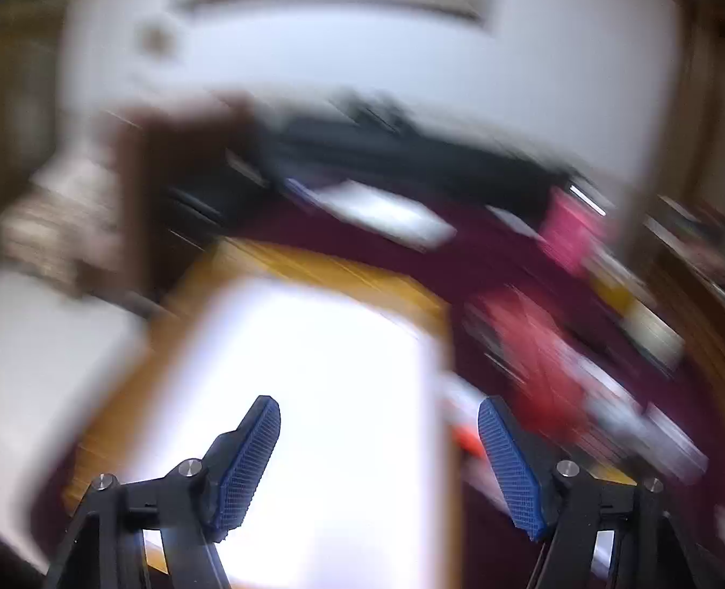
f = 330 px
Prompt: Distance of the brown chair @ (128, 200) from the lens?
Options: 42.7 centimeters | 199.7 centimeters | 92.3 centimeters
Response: 92.3 centimeters

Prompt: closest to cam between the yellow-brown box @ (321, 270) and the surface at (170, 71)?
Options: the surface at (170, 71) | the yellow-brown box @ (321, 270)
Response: the yellow-brown box @ (321, 270)

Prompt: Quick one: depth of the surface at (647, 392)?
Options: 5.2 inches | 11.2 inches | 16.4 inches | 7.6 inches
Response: 7.6 inches

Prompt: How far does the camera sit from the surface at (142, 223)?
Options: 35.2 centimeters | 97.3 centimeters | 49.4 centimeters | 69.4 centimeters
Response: 97.3 centimeters

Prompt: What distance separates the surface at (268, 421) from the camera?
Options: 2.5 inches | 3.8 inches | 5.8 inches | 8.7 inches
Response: 3.8 inches

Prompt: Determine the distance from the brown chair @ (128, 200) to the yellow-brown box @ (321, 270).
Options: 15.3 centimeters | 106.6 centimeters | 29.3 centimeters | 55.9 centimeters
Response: 106.6 centimeters

